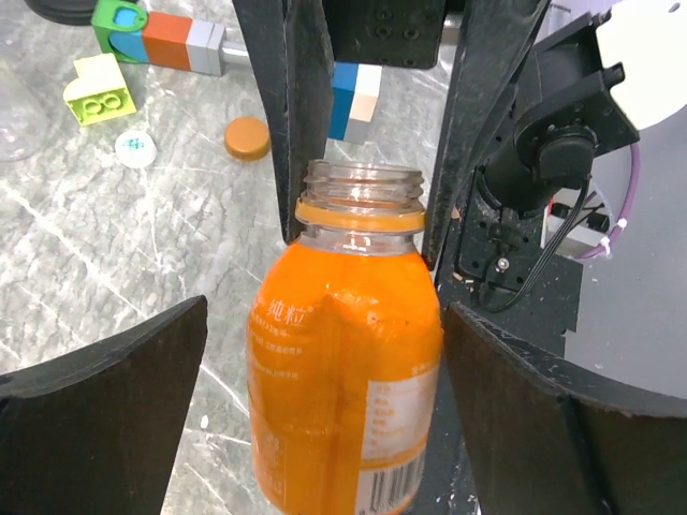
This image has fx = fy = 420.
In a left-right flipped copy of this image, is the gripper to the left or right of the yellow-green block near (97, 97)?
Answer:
Left.
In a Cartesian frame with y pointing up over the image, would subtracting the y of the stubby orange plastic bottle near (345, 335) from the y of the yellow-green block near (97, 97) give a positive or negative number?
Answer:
Positive.
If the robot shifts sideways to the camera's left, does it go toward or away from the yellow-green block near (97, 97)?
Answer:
Toward.
